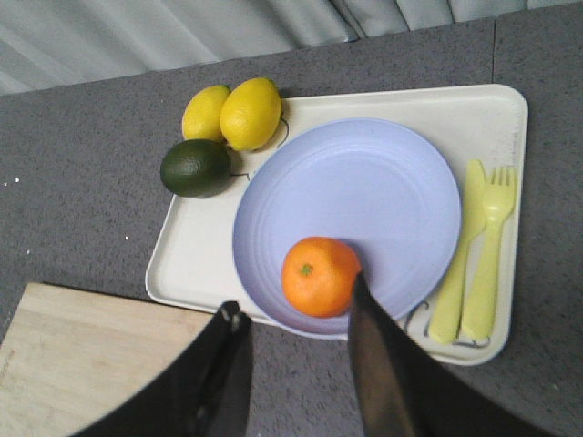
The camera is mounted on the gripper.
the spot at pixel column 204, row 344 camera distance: 8.9 cm
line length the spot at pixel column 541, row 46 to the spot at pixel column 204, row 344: 47.5 cm
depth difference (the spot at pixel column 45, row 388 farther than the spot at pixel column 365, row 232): 6.9 cm
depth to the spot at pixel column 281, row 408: 40.2 cm
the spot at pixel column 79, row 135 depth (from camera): 69.2 cm
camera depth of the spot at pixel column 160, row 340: 46.9 cm
